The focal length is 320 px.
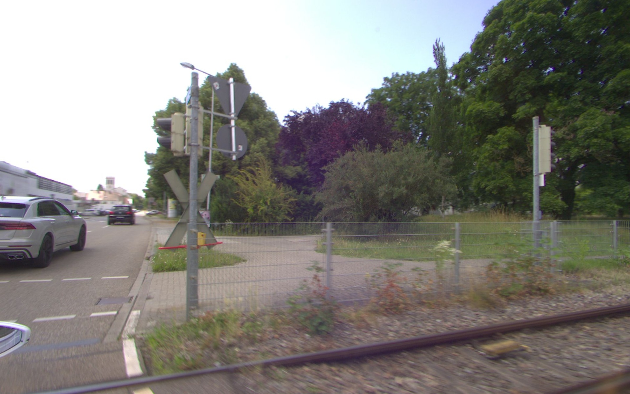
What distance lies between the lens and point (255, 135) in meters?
33.6

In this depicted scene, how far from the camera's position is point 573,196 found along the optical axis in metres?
21.5

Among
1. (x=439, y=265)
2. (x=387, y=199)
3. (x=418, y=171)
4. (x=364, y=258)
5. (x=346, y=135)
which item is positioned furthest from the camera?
(x=346, y=135)

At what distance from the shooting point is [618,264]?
848cm

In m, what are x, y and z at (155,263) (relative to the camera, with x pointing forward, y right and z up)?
(8.18, -4.05, -1.47)

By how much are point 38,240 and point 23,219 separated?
601 millimetres

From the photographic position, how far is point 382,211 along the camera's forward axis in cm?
1381

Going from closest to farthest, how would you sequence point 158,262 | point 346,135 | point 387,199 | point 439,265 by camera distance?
point 158,262
point 439,265
point 387,199
point 346,135

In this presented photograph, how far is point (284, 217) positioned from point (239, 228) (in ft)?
8.34

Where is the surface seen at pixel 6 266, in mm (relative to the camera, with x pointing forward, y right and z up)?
(7711, -7397, -1468)

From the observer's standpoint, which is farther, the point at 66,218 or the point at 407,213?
the point at 407,213

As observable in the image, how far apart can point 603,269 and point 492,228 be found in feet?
17.6

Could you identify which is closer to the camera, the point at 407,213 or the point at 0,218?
the point at 0,218

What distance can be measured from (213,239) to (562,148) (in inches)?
781

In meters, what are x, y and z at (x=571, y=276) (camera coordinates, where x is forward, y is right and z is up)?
(7.48, 5.95, -1.65)

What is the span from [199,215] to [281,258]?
488 centimetres

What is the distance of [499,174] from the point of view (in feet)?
66.0

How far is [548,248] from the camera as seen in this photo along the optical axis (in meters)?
7.21

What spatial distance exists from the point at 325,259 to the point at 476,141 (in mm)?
20180

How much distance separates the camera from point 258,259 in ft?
31.6

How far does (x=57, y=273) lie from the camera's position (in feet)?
24.0

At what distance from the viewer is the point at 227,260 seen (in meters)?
9.11

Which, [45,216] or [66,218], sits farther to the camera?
[66,218]
